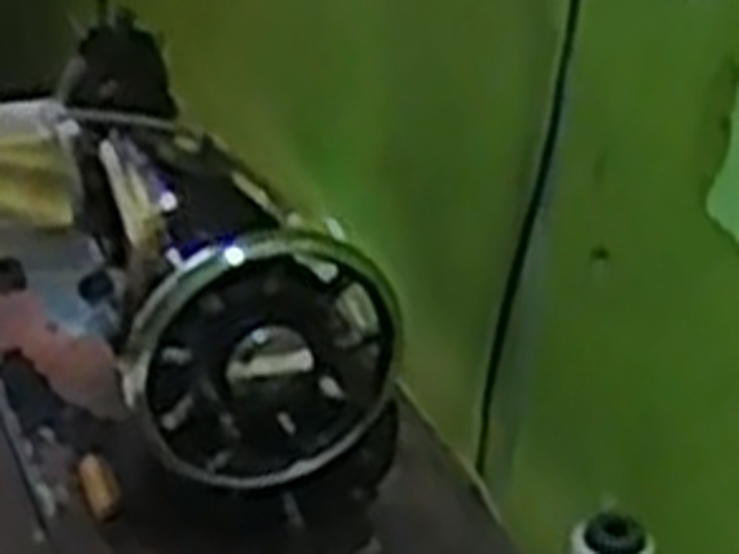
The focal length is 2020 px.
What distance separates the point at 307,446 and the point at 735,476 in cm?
20.8

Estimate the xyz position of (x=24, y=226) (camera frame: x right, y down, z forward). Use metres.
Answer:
(-0.236, -0.035, 1.370)

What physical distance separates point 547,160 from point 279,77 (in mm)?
356

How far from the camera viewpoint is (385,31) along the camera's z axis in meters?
1.356

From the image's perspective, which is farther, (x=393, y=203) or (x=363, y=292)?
(x=393, y=203)

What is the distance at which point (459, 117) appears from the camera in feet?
4.050

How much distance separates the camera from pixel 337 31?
53.36 inches

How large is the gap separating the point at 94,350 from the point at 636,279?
1.148 ft

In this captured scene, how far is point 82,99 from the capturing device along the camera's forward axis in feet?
3.756

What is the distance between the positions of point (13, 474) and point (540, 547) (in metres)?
0.302

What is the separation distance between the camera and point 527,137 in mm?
1087

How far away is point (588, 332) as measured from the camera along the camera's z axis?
110.7 cm

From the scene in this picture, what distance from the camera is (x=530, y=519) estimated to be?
1.149m

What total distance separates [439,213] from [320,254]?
0.306 m

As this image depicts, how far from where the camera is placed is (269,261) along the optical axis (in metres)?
0.940

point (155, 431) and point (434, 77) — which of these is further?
point (434, 77)

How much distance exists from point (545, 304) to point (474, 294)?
0.233 feet

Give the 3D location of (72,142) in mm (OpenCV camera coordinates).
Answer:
(-172, -78, 1161)

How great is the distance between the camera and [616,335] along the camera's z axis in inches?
42.90

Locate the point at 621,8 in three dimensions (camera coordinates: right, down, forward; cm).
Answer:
(12.1, -12.9, 98.5)
